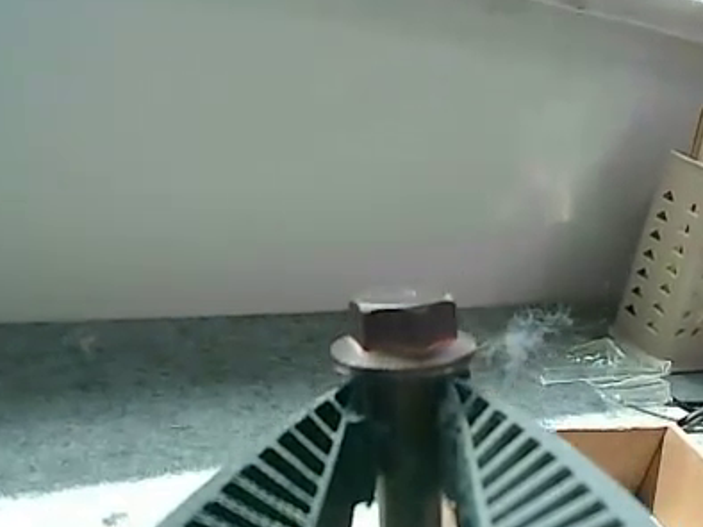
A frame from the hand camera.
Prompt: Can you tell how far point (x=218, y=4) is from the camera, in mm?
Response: About 456 mm

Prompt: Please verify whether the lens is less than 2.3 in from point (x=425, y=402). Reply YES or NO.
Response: NO

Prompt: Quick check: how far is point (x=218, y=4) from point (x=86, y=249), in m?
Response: About 0.159 m

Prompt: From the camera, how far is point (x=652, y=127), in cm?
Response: About 64.3 cm

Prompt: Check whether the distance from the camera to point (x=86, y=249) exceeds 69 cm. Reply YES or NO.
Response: NO

